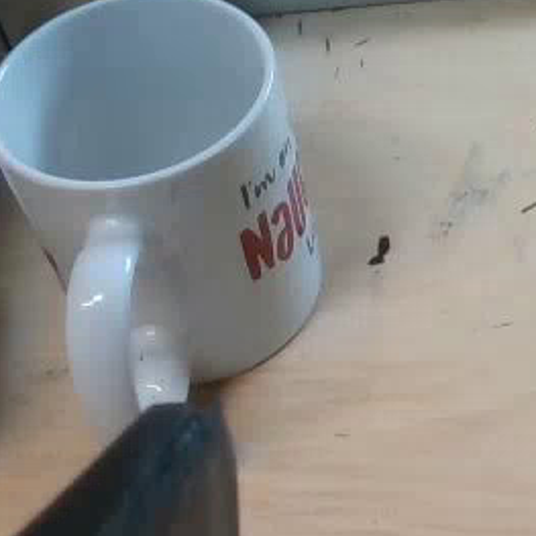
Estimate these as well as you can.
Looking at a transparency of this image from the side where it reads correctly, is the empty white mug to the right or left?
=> left
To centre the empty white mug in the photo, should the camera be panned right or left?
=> left
